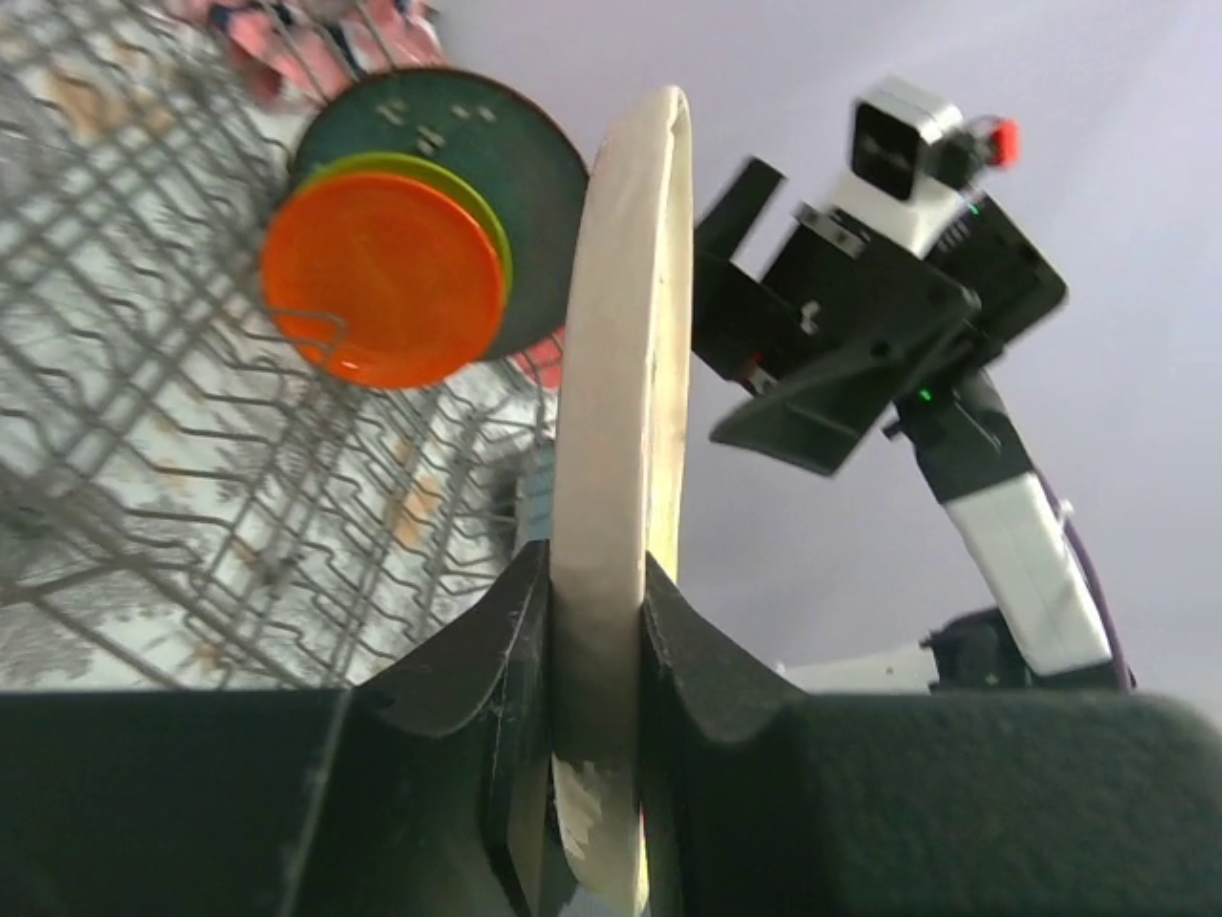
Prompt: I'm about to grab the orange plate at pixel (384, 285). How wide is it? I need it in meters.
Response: ~0.151 meters

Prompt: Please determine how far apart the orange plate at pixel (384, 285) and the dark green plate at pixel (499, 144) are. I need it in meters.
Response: ~0.117 meters

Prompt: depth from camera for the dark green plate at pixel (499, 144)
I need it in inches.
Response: ~18.9 inches

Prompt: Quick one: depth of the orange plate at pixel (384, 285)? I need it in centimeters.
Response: ~49.0 centimeters

